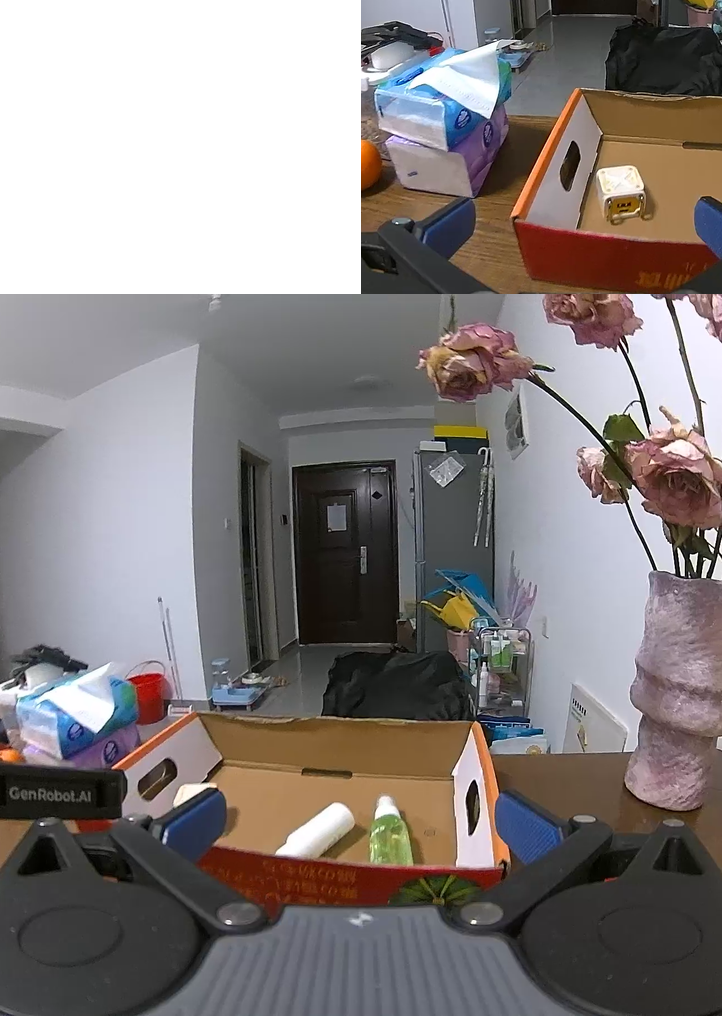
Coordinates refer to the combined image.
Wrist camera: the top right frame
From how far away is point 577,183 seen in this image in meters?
0.338

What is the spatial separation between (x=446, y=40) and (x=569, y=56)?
1083mm

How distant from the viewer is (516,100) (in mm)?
2289

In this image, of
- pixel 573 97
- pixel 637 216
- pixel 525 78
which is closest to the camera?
pixel 637 216

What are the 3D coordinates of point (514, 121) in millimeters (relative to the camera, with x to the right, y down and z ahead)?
(-39, -37, 504)

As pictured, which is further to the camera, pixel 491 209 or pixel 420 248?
pixel 491 209

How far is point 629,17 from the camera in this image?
4.107 meters

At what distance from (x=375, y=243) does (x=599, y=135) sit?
0.363 meters

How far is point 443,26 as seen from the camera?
2604mm

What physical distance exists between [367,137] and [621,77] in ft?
3.509

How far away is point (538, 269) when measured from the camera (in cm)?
25.8

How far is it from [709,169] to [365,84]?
1.350 feet

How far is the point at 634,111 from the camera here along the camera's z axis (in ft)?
1.330

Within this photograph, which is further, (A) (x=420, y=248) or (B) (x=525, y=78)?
(B) (x=525, y=78)

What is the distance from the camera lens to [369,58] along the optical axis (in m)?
0.427

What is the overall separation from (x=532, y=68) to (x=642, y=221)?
2559 mm

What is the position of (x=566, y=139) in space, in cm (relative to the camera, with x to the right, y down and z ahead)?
(2.4, -0.7, 33.9)

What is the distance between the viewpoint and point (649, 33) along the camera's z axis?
132.8 cm

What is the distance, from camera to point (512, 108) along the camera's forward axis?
2.204 metres

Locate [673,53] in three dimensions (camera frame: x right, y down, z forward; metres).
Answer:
(0.539, -0.380, 1.304)

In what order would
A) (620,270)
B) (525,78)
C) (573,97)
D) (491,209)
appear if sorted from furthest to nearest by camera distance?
1. (525,78)
2. (573,97)
3. (491,209)
4. (620,270)

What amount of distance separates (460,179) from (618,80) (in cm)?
106.3
